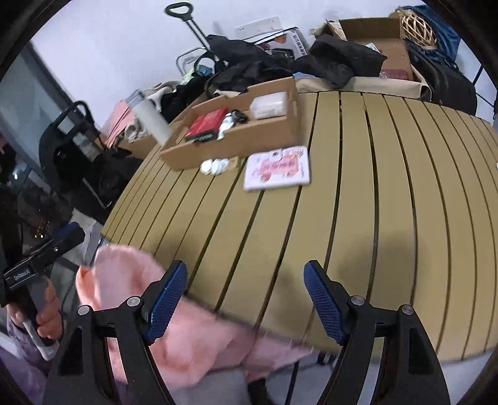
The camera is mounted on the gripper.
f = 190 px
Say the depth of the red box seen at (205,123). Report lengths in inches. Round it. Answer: Approximately 18 in.
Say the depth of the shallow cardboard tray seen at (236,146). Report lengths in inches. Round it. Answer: Approximately 14 in.
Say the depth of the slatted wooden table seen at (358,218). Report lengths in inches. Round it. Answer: Approximately 9 in.
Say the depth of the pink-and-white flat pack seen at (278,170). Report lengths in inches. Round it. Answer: Approximately 12 in.
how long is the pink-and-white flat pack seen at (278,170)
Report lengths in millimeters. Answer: Approximately 107 mm.
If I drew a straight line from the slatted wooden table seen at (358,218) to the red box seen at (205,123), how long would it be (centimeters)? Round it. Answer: Approximately 42 cm.
